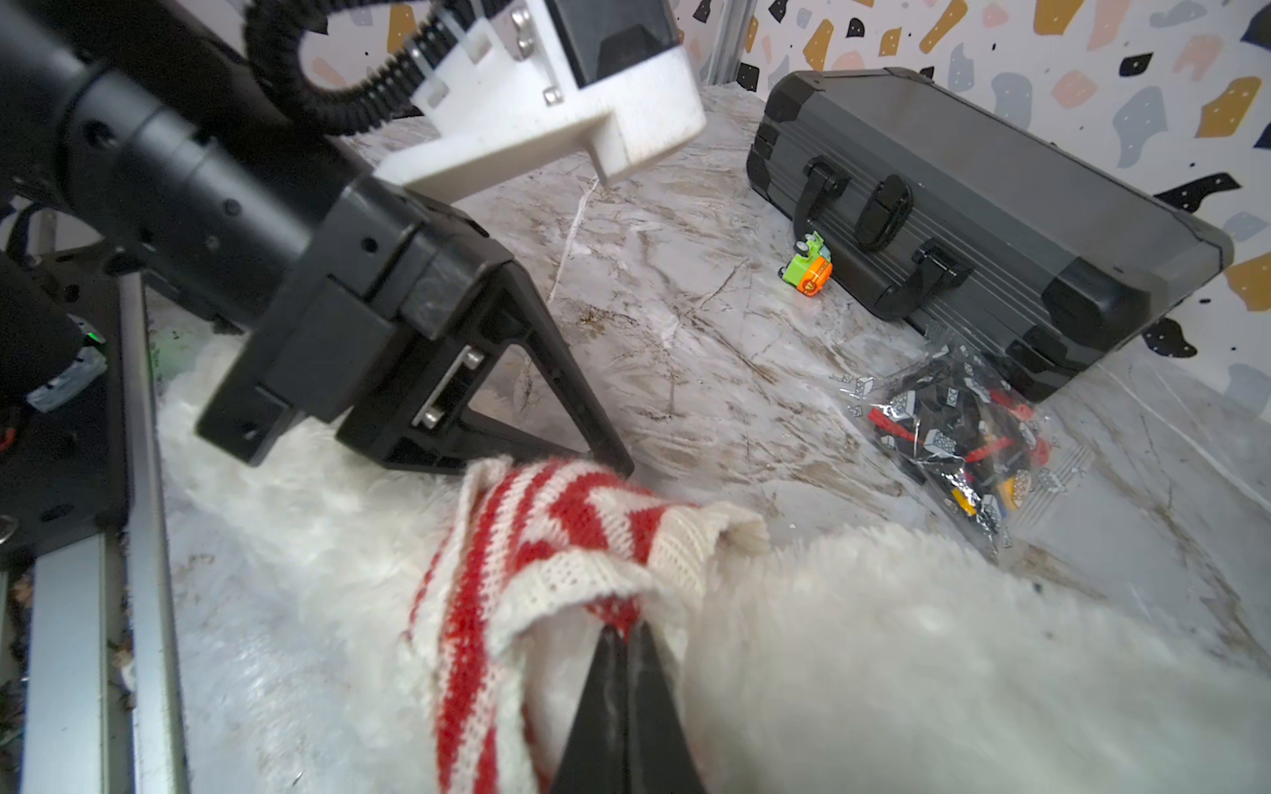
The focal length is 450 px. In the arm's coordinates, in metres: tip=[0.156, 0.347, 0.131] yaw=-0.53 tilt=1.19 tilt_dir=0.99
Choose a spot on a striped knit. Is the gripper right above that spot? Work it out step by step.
Striped knit: at (558, 538)
Spot straight below the gripper: (585, 726)
Gap right in the image ≈ -0.016 m
Gap up in the image ≈ 0.021 m
Image right, in the arm's axes = (cos(yaw), sin(yaw)) = (cos(-0.53), sin(-0.53)) = (0.863, -0.506)
Image up, in the arm's axes = (-sin(yaw), cos(yaw)) = (0.506, 0.863)
Move = gap right * image right + gap up * image up = -0.016 * (0.863, -0.506) + 0.021 * (0.506, 0.863) = (-0.003, 0.026) m
Target = tip + move = (0.156, 0.347) + (-0.003, 0.026) = (0.153, 0.373) m
Distance to move = sqrt((-0.003)^2 + 0.026^2) = 0.026 m
Lined up (within 0.02 m)? 0.026 >= 0.02, so no
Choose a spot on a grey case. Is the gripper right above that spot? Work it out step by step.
Grey case: at (982, 235)
Spot straight below the gripper: (585, 726)
Gap right in the image ≈ 0.257 m
Gap up in the image ≈ 0.254 m
Image right, in the arm's axes = (cos(yaw), sin(yaw)) = (cos(-0.53), sin(-0.53)) = (0.863, -0.506)
Image up, in the arm's axes = (-sin(yaw), cos(yaw)) = (0.506, 0.863)
Move = gap right * image right + gap up * image up = 0.257 * (0.863, -0.506) + 0.254 * (0.506, 0.863) = (0.350, 0.089) m
Target = tip + move = (0.156, 0.347) + (0.350, 0.089) = (0.506, 0.436) m
Distance to move = sqrt(0.350^2 + 0.089^2) = 0.361 m
Lined up (within 0.02 m)? 0.361 >= 0.02, so no
